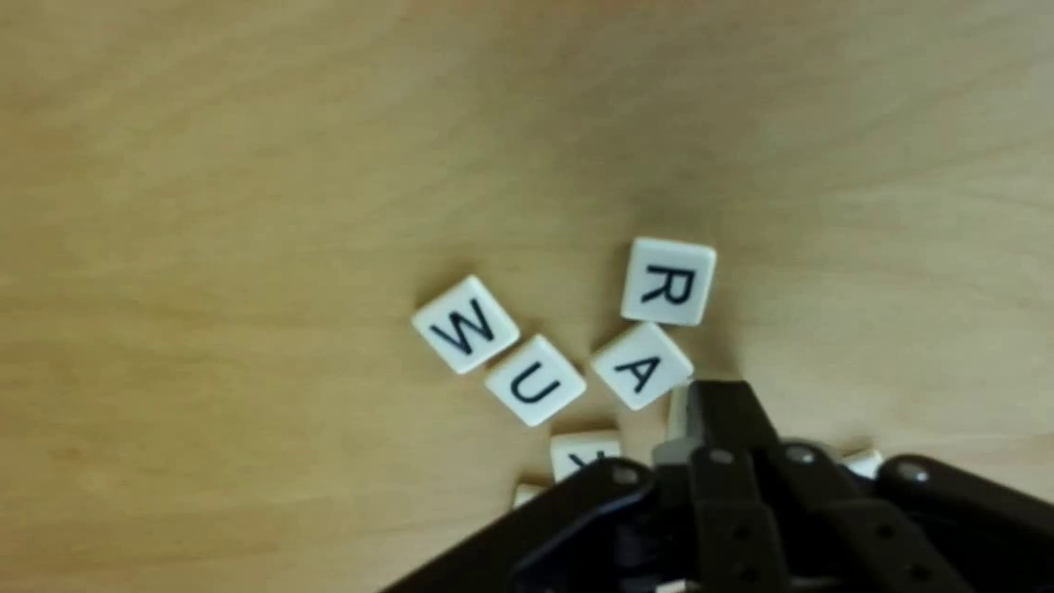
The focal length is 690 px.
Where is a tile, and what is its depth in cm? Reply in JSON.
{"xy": [465, 325], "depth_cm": 15.8}
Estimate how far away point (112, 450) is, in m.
0.180
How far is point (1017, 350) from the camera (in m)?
0.169
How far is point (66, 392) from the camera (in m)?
0.171
